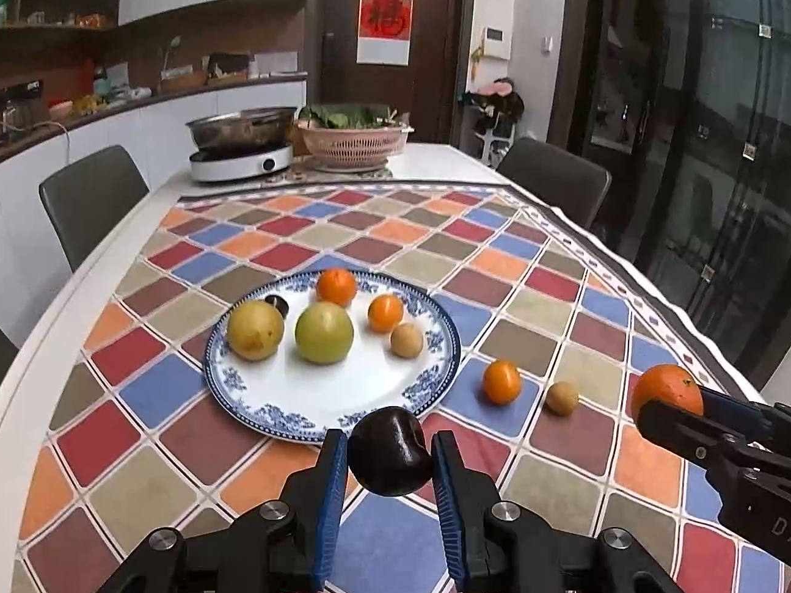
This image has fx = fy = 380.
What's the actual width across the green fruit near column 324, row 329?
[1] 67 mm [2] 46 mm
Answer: 2
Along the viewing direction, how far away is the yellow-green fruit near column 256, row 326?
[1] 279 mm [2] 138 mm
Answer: 1
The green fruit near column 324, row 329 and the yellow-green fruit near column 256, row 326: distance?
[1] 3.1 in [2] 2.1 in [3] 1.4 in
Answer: 2
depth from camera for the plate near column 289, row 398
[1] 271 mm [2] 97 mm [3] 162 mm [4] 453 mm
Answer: 1
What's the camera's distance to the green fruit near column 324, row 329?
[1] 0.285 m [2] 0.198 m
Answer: 1
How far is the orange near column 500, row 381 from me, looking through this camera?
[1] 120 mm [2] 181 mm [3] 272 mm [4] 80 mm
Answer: 3
